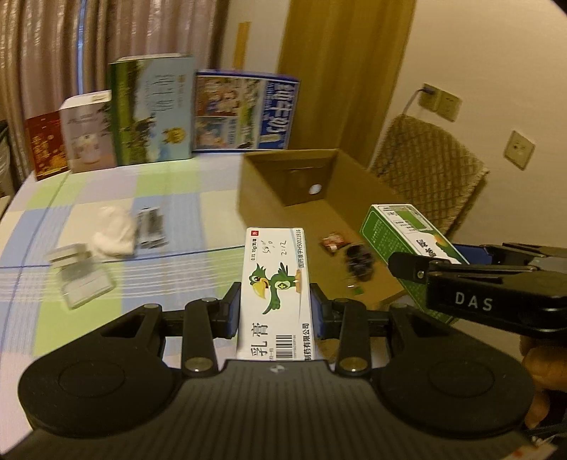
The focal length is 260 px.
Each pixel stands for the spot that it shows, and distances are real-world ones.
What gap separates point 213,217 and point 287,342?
15.95 inches

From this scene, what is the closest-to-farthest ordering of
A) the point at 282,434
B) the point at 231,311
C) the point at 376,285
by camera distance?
the point at 282,434, the point at 231,311, the point at 376,285

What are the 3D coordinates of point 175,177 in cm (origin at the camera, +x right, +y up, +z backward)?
(-23.8, 11.0, -58.3)

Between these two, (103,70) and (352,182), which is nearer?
(352,182)

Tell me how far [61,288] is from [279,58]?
2.553 ft

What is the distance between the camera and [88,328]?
0.273 meters

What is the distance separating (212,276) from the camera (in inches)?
15.43

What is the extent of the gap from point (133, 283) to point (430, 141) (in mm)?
899

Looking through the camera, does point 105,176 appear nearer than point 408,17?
Yes

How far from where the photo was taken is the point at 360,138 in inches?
39.17

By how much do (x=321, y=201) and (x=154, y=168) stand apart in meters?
0.414

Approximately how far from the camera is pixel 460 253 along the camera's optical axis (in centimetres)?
17.7

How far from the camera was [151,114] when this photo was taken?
53.4 centimetres

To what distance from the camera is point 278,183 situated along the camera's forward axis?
0.511 metres

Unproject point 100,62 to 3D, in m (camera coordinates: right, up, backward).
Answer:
(-0.934, 0.858, -0.969)

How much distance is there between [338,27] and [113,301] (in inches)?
35.91

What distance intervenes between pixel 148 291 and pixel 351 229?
1.313ft

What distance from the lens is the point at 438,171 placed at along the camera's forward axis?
72.3cm

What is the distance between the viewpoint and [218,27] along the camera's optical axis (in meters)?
1.136

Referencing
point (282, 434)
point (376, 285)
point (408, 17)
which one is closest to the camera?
point (282, 434)

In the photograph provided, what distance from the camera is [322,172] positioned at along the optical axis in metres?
0.546

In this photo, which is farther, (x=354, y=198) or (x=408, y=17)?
(x=408, y=17)

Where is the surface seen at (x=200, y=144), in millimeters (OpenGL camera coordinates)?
(-208, 217, -676)
